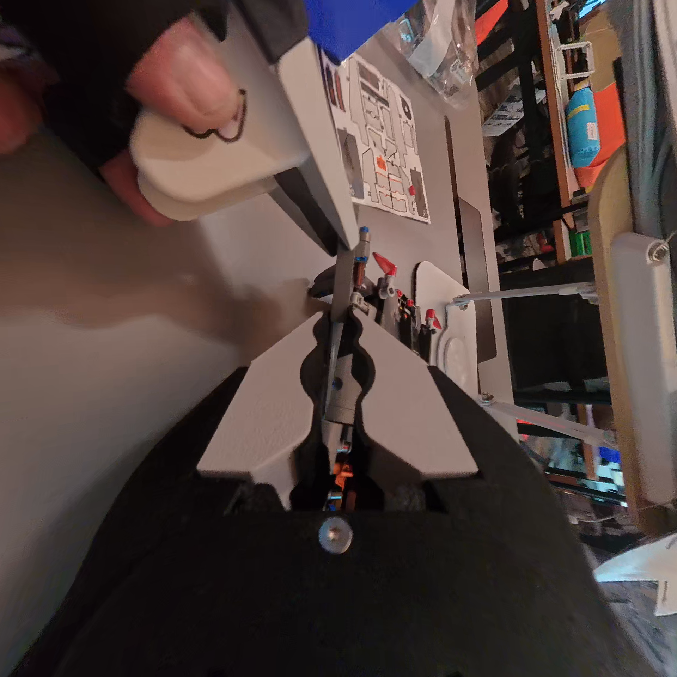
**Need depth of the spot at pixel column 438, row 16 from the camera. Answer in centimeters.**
about 30cm

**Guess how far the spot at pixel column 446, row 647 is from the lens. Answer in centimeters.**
about 4cm

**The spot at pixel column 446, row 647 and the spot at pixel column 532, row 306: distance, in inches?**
about 46in

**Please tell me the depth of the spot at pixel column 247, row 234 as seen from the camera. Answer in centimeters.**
about 18cm

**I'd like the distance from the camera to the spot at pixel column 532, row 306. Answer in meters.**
about 0.98m

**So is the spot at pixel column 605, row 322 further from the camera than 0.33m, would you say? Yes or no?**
no

